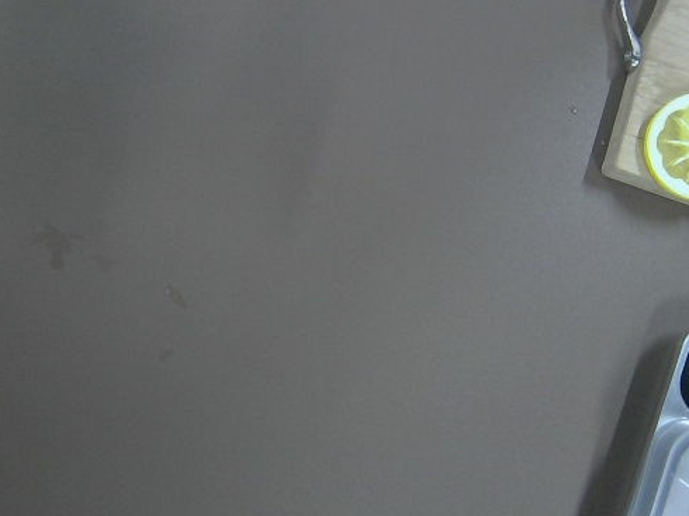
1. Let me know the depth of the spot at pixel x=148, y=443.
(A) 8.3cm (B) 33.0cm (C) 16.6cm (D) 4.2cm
B
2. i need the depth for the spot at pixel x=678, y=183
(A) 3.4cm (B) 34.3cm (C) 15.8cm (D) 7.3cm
B
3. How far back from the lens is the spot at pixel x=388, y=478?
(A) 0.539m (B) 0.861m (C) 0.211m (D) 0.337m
D
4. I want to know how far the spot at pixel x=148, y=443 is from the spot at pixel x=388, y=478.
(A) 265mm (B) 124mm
B
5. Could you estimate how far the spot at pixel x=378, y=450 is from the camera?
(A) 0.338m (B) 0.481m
A
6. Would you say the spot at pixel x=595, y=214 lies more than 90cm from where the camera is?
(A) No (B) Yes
A
